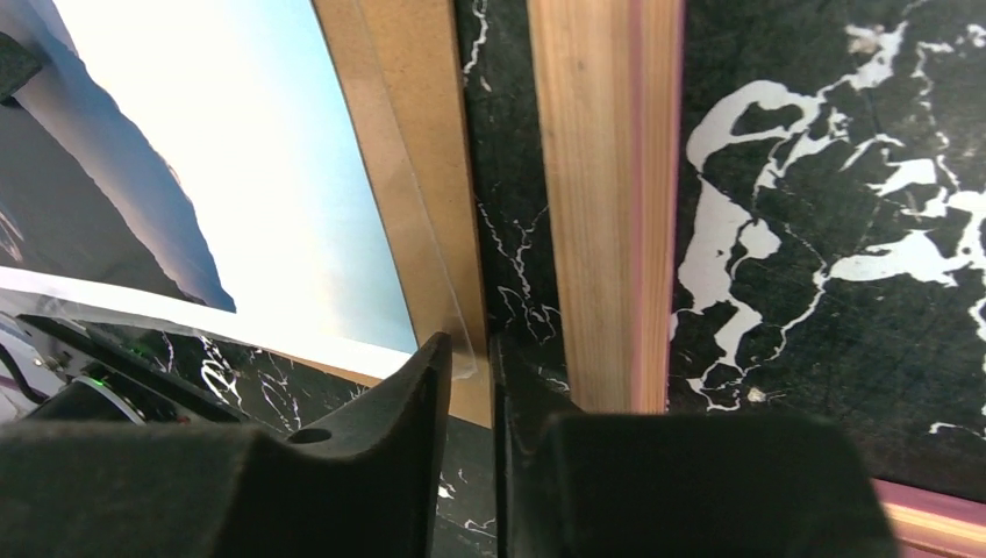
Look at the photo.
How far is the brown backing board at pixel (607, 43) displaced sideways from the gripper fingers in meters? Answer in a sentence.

Compared with the fingertips, the brown backing board at pixel (607, 43) sits off to the side by 0.027 metres right.

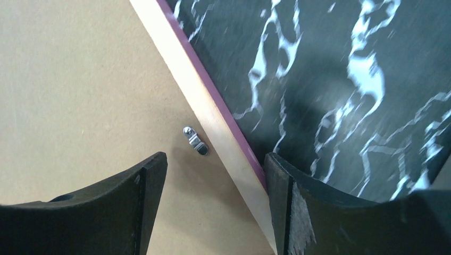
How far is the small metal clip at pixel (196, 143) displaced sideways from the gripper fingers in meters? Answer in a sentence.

Compared with the fingertips, the small metal clip at pixel (196, 143) sits off to the side by 0.013 metres left.

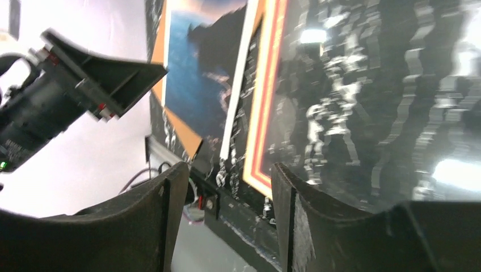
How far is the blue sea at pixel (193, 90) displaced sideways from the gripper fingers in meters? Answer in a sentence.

Compared with the fingertips, the blue sea at pixel (193, 90) sits off to the side by 0.092 metres left.

